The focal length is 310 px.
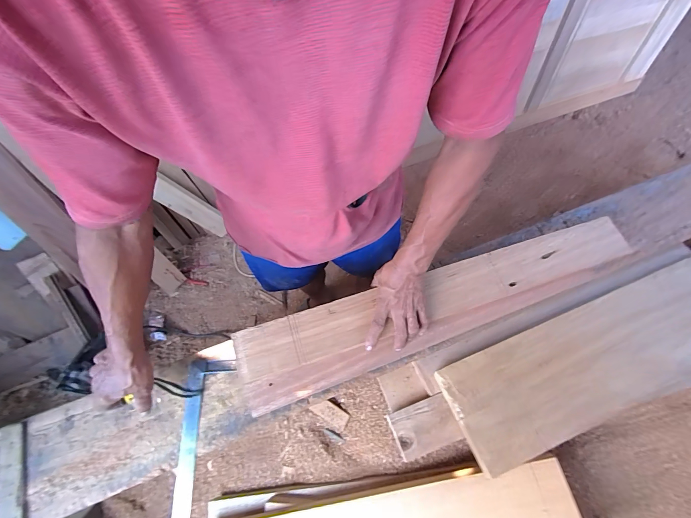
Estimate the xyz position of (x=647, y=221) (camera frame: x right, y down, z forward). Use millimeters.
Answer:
(758, -95, 785)

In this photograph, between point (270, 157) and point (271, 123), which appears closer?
point (271, 123)

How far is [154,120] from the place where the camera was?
0.244m

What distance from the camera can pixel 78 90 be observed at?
0.198 metres

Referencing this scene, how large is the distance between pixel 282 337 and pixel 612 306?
0.769 metres

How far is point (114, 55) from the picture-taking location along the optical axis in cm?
19.1

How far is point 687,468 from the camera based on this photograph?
67.3 cm

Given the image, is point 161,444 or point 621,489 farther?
point 621,489

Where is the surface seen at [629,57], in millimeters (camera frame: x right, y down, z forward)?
(1483, -1052, 1632)

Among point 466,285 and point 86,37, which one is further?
point 466,285

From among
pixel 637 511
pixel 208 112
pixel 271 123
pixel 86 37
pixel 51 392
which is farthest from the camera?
pixel 51 392

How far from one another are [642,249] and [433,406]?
0.642 metres

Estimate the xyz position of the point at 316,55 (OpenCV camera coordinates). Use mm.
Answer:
(-21, -151, 232)

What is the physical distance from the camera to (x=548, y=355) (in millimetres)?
681

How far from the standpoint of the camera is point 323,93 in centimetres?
26.5

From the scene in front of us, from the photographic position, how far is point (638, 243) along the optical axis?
0.757 meters

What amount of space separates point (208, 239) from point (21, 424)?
3.018ft

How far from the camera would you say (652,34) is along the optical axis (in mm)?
1542

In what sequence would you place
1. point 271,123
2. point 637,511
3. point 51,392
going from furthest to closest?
point 51,392 > point 637,511 > point 271,123

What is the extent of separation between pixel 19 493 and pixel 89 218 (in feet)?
1.919

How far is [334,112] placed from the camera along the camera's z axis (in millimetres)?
285

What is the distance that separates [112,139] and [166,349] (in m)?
1.134

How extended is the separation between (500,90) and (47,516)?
95.2 centimetres
